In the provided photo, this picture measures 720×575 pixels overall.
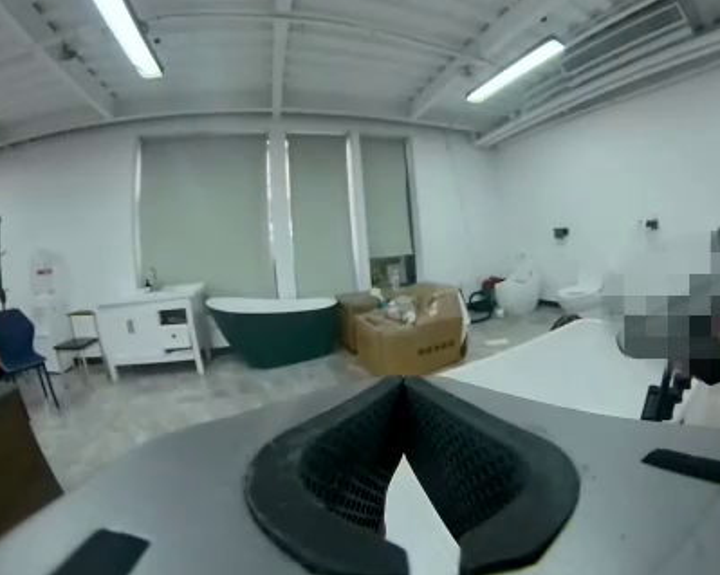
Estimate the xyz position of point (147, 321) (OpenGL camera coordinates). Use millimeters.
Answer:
(-2078, -392, -2401)

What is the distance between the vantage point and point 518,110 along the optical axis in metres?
2.791

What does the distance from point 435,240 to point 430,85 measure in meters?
2.025

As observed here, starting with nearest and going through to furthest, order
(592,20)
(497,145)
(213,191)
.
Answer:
1. (592,20)
2. (213,191)
3. (497,145)

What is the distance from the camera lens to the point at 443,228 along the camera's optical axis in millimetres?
3639

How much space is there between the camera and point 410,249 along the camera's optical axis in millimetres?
3723

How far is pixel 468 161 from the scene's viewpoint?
3627 millimetres

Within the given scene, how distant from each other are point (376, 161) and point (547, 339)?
3072 millimetres

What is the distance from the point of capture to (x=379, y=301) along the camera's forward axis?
107.80 inches

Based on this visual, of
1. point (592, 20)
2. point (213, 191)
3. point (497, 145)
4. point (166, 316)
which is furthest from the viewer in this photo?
point (497, 145)

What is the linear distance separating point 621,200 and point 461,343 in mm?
2379

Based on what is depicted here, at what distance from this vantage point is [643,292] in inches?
80.70

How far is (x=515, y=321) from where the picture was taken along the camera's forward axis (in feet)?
9.895

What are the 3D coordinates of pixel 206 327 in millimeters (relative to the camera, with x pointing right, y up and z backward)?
(-1661, -461, -2853)

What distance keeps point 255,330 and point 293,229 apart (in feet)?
4.381

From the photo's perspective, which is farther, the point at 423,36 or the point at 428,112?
the point at 428,112

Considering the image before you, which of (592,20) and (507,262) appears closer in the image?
(592,20)

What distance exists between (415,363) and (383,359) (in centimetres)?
28.9

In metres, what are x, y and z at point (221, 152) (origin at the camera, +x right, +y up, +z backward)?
(-1.690, 1.538, -2.853)

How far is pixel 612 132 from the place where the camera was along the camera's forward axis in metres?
1.915

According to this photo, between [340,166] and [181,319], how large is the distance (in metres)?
2.511

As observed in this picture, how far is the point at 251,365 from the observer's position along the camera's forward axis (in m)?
2.639
